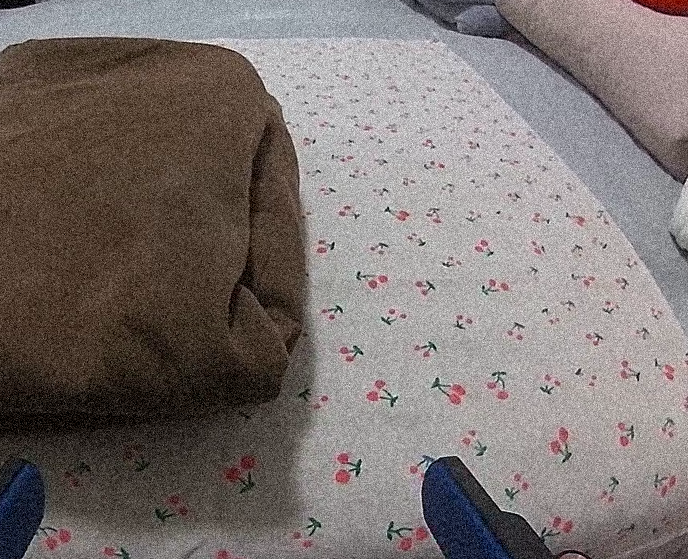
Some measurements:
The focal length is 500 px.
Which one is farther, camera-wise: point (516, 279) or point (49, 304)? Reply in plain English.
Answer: I'd go with point (516, 279).
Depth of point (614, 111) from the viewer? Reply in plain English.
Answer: Roughly 609 mm from the viewpoint.
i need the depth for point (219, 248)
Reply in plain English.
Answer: That's 193 mm.
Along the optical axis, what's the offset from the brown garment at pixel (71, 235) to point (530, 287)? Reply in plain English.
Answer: by 119 mm
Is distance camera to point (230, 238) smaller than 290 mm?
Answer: yes
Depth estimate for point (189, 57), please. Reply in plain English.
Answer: I'd estimate 326 mm.
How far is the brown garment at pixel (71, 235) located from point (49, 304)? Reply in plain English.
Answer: I get 40 mm.
